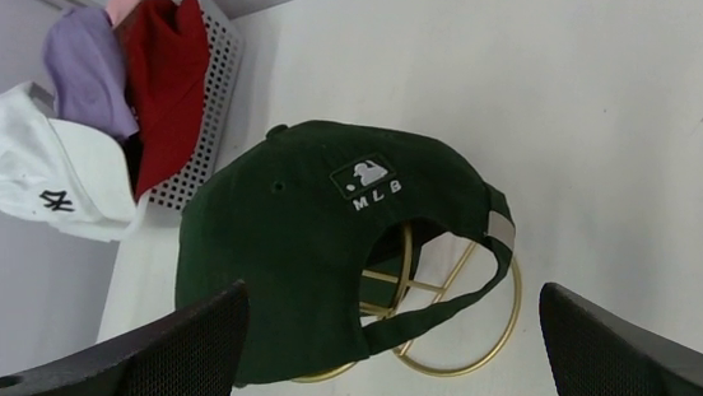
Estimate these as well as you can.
[INFO] the dark green cap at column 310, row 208 horizontal side vs hand: left
[INFO] camera depth of the dark green cap: 233 mm
